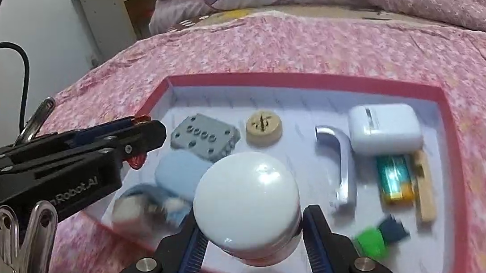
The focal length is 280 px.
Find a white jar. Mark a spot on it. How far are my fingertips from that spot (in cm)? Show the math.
Where the fingertips would meet: pixel (260, 218), depth ≈ 12.9 cm
White jar: pixel (247, 206), depth ≈ 9.8 cm
Forward = object depth - fingertip depth = 9.8 - 12.9 = -3.1 cm
Right of the fingertips ≈ -0.5 cm
Down from the fingertips ≈ -1.3 cm
Straight-line distance = √(forward² + right² + down²) = √((-3.1)² + (-0.5)² + (-1.3)²) = 3.4 cm
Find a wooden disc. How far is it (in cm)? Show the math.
Pixel: (264, 128)
Edge pixels: (245, 128), (282, 128)
Size in the image = 282 - 245 = 37 px
Physical size ≈ 3.2 cm
Distance = focal length · physical size / size in the image = 280 · 3.2 / 37 = 24.2 cm
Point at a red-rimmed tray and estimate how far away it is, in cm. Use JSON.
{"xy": [453, 164], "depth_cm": 15.9}
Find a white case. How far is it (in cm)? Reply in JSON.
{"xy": [385, 128], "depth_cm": 17.7}
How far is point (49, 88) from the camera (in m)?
1.184
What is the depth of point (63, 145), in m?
0.153
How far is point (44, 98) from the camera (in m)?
1.165
